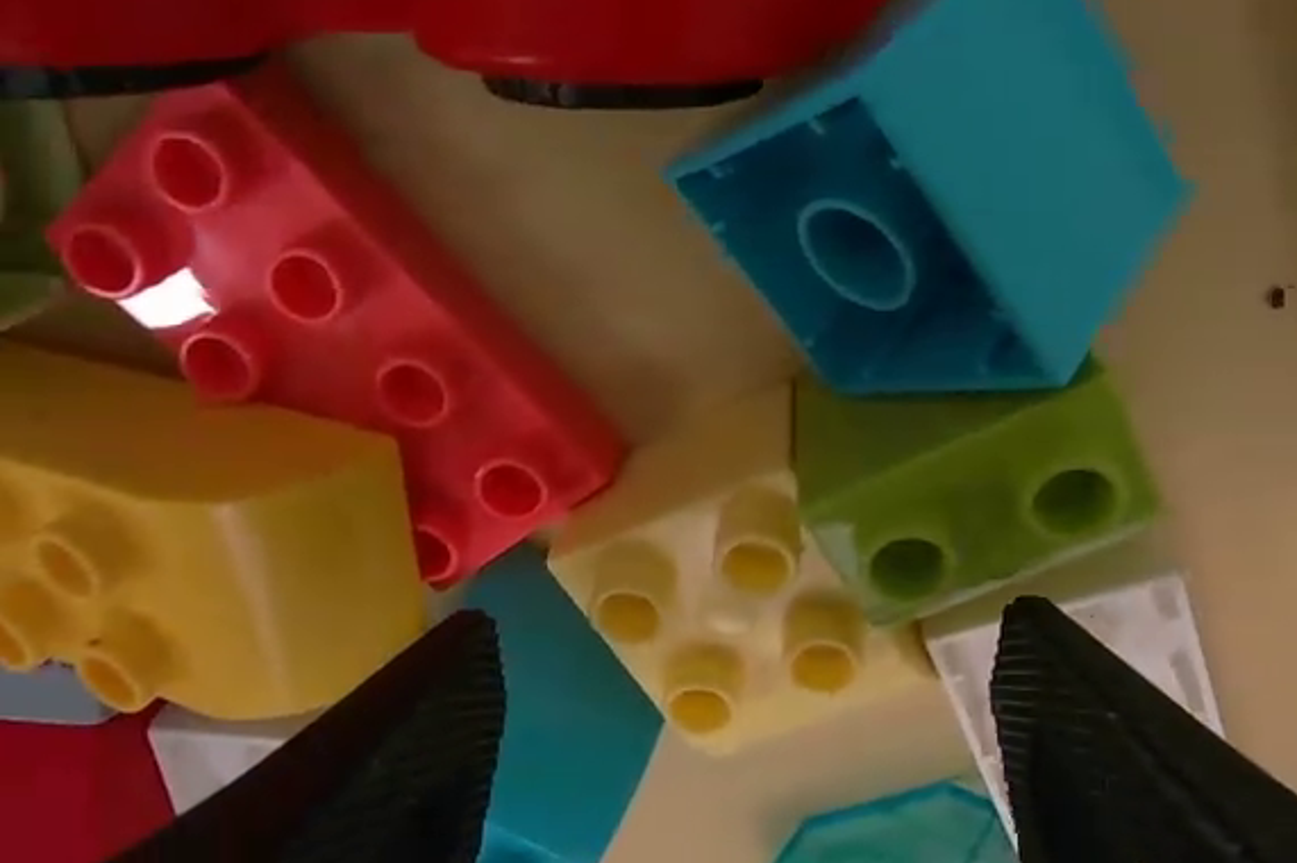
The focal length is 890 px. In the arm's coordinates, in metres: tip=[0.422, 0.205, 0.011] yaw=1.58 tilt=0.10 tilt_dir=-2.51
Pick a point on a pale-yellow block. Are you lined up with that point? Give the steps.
Pale-yellow block: at (655, 614)
Where the gripper would land: (754, 609)
Offset right in the picture ≈ -0.011 m
Offset up in the picture ≈ -0.001 m
Picture right, in the arm's axes = (cos(yaw), sin(yaw)) = (cos(1.58), sin(1.58)) = (-0.009, 1.000)
Picture up, in the arm's axes = (-sin(yaw), cos(yaw)) = (-1.000, -0.009)
Move = offset right × picture right + offset up × picture up = -0.011 × (-0.009, 1.000) + (-0.001) × (-1.000, -0.009) = (0.001, -0.011) m
New position = tip + move = (0.422, 0.205) + (0.001, -0.011) = (0.423, 0.194) m
Length of the move = √(0.001² + (-0.011)²) = 0.011 m
Lined up (within 0.02 m)? 0.011 < 0.02, so yes
